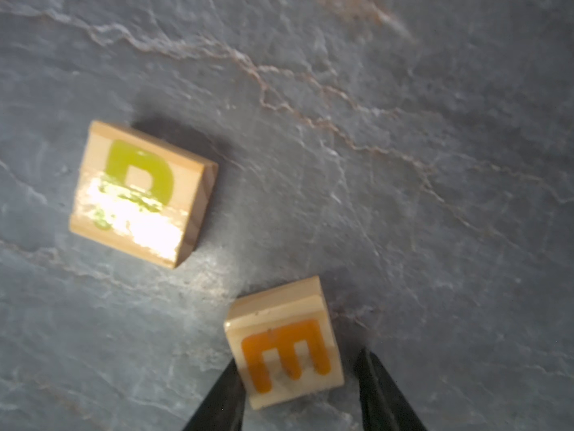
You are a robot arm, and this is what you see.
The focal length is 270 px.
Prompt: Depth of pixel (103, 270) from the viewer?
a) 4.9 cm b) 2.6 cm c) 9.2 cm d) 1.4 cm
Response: c) 9.2 cm

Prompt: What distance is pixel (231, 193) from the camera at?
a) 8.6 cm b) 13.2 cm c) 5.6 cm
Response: a) 8.6 cm

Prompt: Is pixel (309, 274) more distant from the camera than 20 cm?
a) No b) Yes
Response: a) No

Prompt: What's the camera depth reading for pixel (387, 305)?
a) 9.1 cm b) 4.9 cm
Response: a) 9.1 cm

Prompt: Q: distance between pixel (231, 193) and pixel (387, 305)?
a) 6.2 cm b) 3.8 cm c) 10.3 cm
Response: a) 6.2 cm

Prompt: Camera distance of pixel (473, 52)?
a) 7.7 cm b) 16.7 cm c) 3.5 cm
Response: a) 7.7 cm

